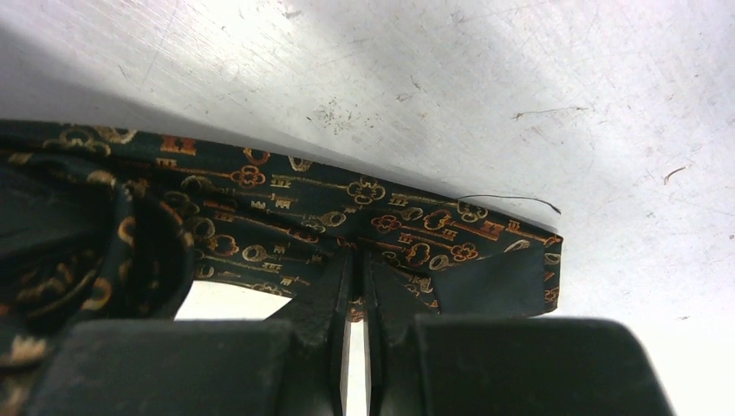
Pixel (x=503, y=313) has a depth from the camera of 6.6 in.
From the camera's viewpoint, the closer of pixel (x=674, y=319) and pixel (x=295, y=79) is pixel (x=295, y=79).
Seen from the camera, pixel (x=549, y=146) lies at a depth of 4.8 in.
Between pixel (x=68, y=68) and pixel (x=185, y=251), the object deeper in the scene is pixel (x=185, y=251).
Measured from the camera, pixel (x=123, y=249) is 3.4 in away.
